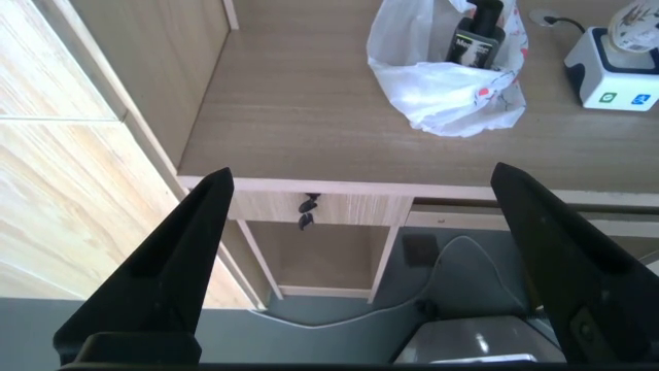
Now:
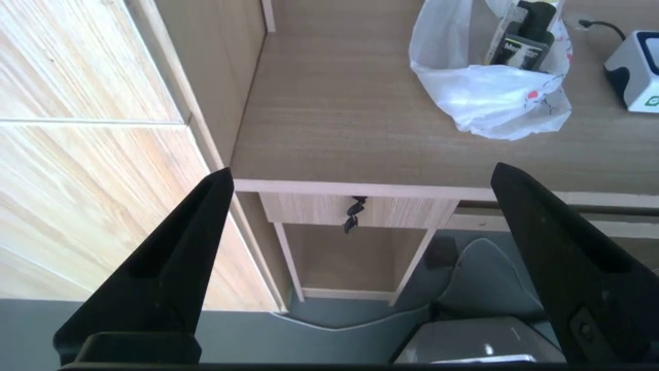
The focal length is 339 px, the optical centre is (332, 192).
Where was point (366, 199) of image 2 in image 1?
[319, 196]
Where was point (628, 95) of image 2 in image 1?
[584, 91]
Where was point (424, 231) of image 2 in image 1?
[387, 228]
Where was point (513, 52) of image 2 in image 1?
[465, 48]
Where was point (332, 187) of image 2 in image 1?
[281, 183]
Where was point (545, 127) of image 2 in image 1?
[498, 123]
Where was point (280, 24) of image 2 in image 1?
[244, 21]
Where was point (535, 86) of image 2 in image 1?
[484, 83]
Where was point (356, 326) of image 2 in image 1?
[334, 323]
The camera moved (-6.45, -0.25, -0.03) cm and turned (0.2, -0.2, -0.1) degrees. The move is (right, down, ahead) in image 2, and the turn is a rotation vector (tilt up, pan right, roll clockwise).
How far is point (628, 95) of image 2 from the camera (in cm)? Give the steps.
In image 1: (584, 91)
Lens distortion: small
Corrected for the turn = (584, 91) rotated by (-0.2, 0.2, 0.1) degrees = (586, 92)
Shift in x = 586 - 628 = -42 px
Pixels from centre = 586 - 332 = 254 px
Depth = (focal length * move right - pixels from centre * move ahead) / shift = (339 * (-6.45) - 254 * (-0.03)) / (-42) = (-2186.55 - (-7.62)) / (-42) = -2178.93 / (-42) = 51.9 cm
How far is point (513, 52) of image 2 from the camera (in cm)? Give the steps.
In image 1: (465, 48)
Lens distortion: small
Corrected for the turn = (465, 48) rotated by (-0.2, 0.2, 0.1) degrees = (466, 49)
Shift in x = 466 - 513 = -47 px
Pixels from centre = 466 - 332 = 134 px
Depth = (focal length * move right - pixels from centre * move ahead) / shift = (339 * (-6.45) - 134 * (-0.03)) / (-47) = (-2186.55 - (-4.02)) / (-47) = -2182.53 / (-47) = 46.4 cm
